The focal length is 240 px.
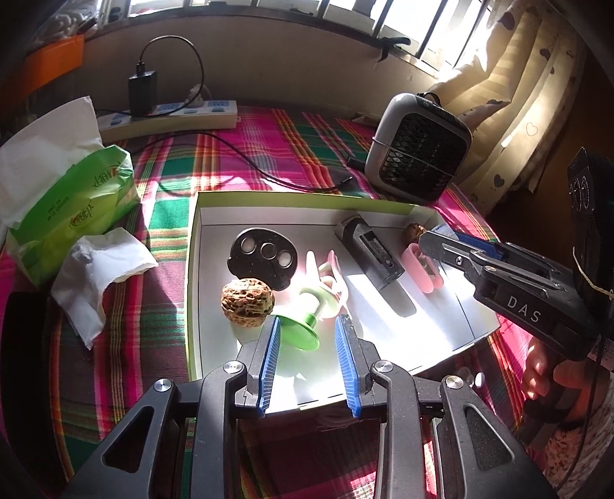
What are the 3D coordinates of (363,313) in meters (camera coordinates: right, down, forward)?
(0.042, 0.039, 0.169)

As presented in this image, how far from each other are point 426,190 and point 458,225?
3.83 inches

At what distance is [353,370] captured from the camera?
0.08 metres

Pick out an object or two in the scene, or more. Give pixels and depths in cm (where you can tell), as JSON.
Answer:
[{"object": "black block", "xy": [370, 253], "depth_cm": 18.3}, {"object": "black cable", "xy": [268, 175]}, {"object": "pink clip", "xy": [422, 267], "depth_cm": 19.3}, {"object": "walnut", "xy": [248, 302], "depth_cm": 12.4}, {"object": "green tissue pack", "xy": [77, 207]}]

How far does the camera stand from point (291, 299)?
0.16m

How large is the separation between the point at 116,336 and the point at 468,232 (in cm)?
43.0

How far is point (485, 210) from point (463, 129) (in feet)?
2.47

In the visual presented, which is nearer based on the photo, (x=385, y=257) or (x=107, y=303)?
(x=107, y=303)

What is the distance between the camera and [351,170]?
0.30m

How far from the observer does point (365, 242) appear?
186 mm

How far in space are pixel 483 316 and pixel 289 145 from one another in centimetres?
31.3

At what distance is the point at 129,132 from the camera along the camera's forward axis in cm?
22.9

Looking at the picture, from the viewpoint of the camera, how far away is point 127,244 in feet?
0.44

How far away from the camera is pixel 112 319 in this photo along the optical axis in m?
0.12

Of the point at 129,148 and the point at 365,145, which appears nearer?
the point at 129,148

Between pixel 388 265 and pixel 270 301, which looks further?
pixel 388 265

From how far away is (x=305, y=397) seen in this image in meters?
0.12

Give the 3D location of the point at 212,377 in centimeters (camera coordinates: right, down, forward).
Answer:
(-3.2, 4.0, 7.0)
